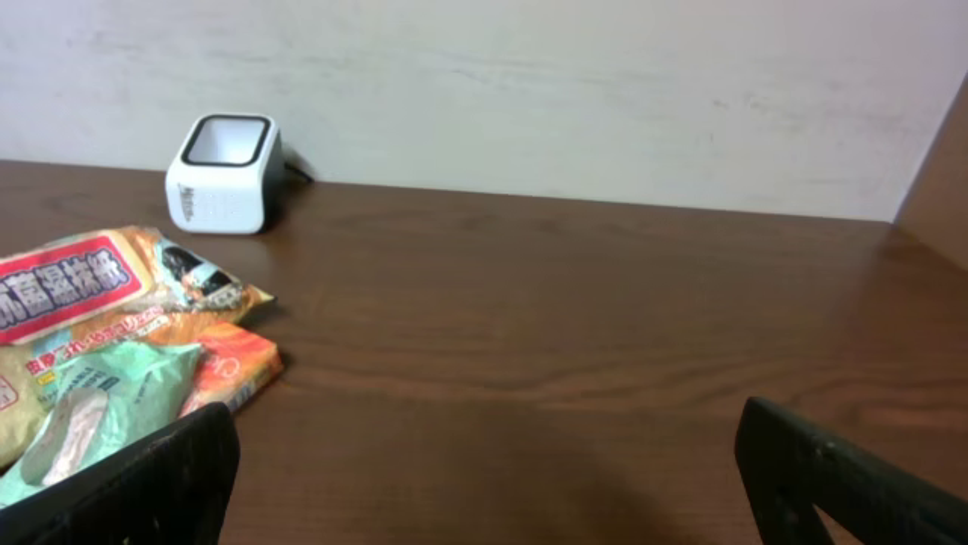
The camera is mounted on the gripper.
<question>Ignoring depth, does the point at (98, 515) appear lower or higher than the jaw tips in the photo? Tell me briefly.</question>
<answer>In the photo, the point at (98, 515) appears lower than the jaw tips.</answer>
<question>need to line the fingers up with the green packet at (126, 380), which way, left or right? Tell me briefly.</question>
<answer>Left, that's it.</answer>
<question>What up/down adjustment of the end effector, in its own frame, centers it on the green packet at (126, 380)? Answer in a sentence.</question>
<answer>For the arm to point straight at the green packet at (126, 380), its up/down shift in the gripper frame is 0.082 meters down.</answer>
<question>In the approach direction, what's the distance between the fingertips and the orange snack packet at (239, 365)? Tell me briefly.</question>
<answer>0.169 meters or so.</answer>
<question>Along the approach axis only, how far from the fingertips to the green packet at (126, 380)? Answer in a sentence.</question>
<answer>It's 0.128 meters.</answer>
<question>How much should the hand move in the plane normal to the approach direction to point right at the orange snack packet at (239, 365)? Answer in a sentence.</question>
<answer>Move the gripper 0.144 meters to the left and 0.101 meters down.</answer>
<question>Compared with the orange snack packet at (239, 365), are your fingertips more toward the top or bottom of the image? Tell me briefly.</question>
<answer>The fingertips are closer to the bottom edge than the orange snack packet at (239, 365).</answer>
